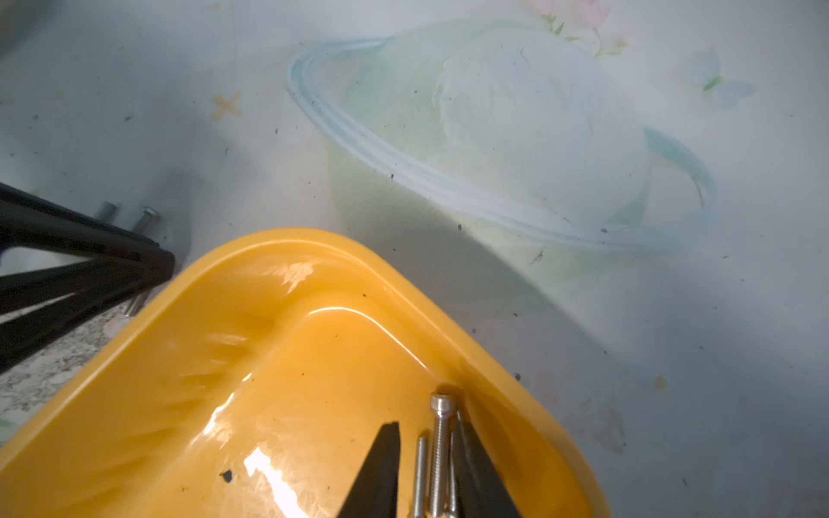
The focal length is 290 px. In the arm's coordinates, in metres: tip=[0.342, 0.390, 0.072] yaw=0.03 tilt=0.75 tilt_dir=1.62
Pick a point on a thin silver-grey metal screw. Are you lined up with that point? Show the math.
Thin silver-grey metal screw: at (444, 407)
Going straight down, the gripper lands at: (420, 407)
Offset right in the image ≈ 0.011 m
Offset up in the image ≈ 0.002 m
Image right, in the arm's axes = (cos(yaw), sin(yaw)) = (cos(0.03), sin(0.03)) = (1.000, 0.030)
Image up, in the arm's axes = (-sin(yaw), cos(yaw)) = (-0.030, 1.000)
Move = offset right · image right + offset up · image up = 0.011 · (1.000, 0.030) + 0.002 · (-0.030, 1.000) = (0.011, 0.002) m
Target = tip + move = (0.342, 0.390) + (0.011, 0.002) = (0.353, 0.392) m
Length of the move = √(0.011² + 0.002²) = 0.011 m
Lined up (within 0.02 m)? 0.011 < 0.02, so yes
